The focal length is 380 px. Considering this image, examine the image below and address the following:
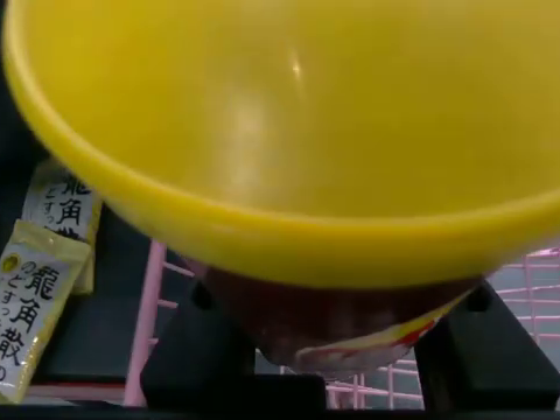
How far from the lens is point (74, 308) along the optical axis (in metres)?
0.469

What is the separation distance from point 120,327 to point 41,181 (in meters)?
0.241

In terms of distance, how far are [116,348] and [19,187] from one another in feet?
0.980

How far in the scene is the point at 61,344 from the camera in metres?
0.457

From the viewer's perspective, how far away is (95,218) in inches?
19.20

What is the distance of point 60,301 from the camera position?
452mm

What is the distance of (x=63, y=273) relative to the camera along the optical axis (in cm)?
46.2

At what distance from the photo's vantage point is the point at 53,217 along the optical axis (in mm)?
502

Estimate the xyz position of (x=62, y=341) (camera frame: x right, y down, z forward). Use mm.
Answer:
(-253, 153, 458)

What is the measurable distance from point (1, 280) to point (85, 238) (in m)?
0.115

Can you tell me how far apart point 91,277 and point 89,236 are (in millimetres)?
50

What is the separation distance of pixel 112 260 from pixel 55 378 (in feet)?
0.469

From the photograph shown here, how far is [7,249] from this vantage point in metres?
0.504

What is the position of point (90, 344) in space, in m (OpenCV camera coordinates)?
(-0.215, 0.153, 0.446)

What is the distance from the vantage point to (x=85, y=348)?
0.446m

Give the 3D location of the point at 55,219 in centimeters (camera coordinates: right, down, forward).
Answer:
(-28.4, 1.3, 50.0)

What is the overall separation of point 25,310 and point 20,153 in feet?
0.744

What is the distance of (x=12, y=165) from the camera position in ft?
1.886
